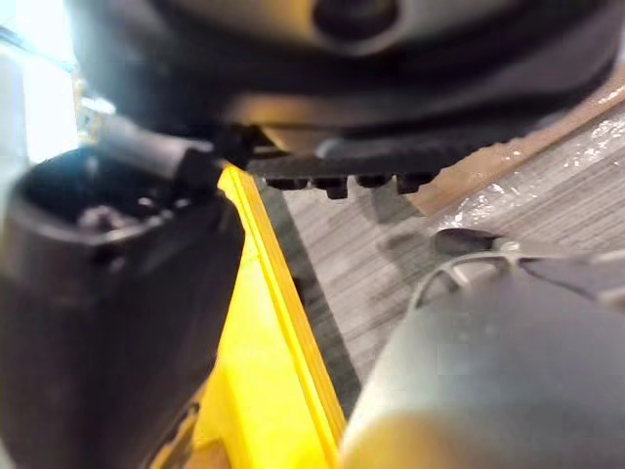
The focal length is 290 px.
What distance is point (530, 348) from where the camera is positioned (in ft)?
0.385

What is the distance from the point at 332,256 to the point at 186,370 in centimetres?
60.4

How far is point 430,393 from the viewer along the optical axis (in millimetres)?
107

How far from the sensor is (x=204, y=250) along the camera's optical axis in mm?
57

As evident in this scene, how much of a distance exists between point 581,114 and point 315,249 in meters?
0.536

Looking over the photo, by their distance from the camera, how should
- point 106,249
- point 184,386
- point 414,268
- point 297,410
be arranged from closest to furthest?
1. point 106,249
2. point 184,386
3. point 297,410
4. point 414,268

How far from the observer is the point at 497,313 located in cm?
16.0

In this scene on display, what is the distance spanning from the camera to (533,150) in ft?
1.681

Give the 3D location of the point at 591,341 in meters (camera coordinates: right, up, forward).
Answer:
(0.114, -0.042, 0.124)

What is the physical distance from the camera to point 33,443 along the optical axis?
0.123ft

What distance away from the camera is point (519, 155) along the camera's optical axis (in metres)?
0.520

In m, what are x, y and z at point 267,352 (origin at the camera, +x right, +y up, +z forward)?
(-0.085, -0.181, 0.480)

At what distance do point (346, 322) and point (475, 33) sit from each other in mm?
629

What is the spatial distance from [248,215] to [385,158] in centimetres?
50.2

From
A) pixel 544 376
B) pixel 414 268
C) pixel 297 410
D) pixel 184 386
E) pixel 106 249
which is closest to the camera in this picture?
pixel 106 249

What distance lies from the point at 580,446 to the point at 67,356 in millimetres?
114

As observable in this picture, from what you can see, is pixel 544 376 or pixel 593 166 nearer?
pixel 544 376

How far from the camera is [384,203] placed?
0.617 m

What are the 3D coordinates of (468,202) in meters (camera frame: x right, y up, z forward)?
(0.273, 0.069, 0.548)

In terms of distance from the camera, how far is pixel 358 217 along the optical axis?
0.641m

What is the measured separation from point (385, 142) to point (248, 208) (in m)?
0.525

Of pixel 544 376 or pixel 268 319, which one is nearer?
pixel 544 376

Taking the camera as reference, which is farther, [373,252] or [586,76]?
[373,252]
